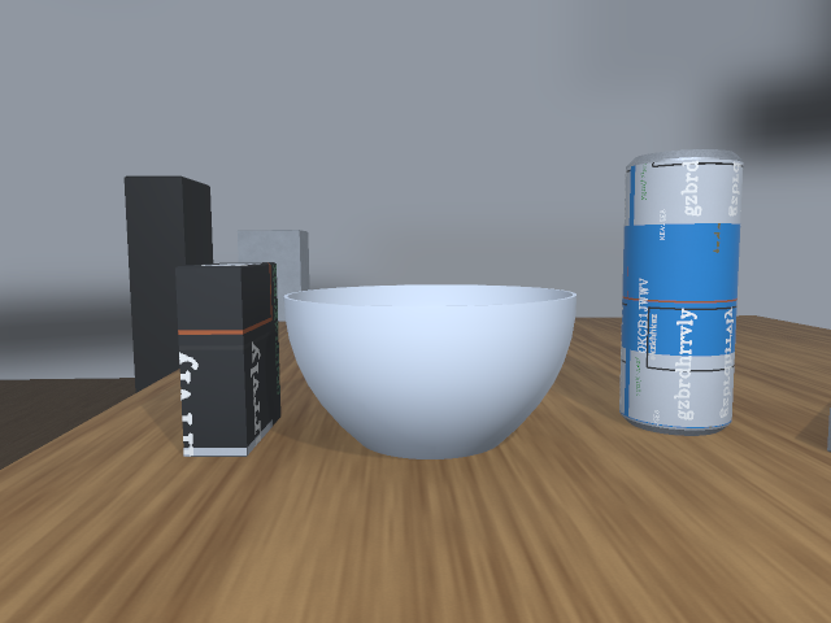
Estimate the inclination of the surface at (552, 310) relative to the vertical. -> approximately 2 degrees
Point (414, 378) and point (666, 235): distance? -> approximately 14.2 cm
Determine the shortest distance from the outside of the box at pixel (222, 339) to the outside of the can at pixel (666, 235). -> approximately 17.8 cm
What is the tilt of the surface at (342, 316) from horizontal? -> approximately 88 degrees
